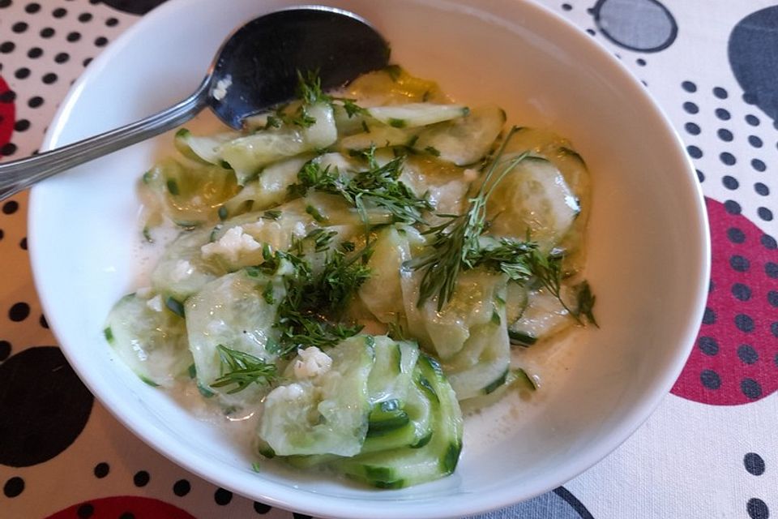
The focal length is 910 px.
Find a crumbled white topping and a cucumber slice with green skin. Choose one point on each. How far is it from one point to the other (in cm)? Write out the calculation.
Crumbled white topping: at (231, 245), depth ≈ 29.3 cm
Cucumber slice with green skin: at (233, 327), depth ≈ 28.0 cm
Gap in the image plane ≈ 2.6 cm
Depth gap = 29.3 − 28.0 = 1.3 cm
Straight-line distance = √(gap in the image plane² + depth gap²) = √(2.6² + 1.3²) = 2.9 cm
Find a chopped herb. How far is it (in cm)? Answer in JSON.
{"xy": [241, 370], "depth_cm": 27.1}
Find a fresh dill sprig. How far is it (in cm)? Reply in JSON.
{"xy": [459, 235], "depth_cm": 28.7}
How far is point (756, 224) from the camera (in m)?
0.348
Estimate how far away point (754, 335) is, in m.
0.323
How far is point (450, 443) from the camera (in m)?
0.266
